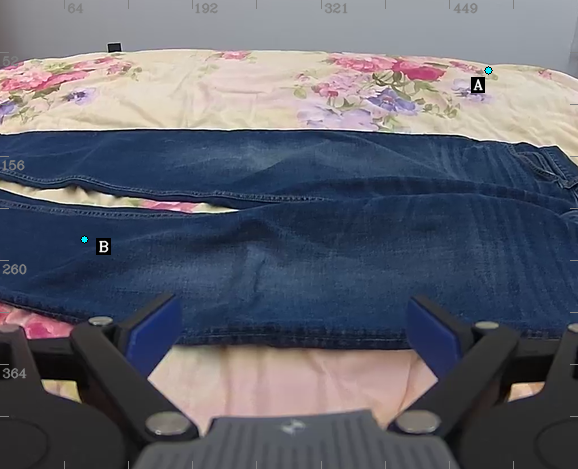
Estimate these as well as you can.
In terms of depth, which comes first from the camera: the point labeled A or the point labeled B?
The point labeled B is in front.
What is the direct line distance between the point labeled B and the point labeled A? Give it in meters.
Around 0.962 meters, point to point.
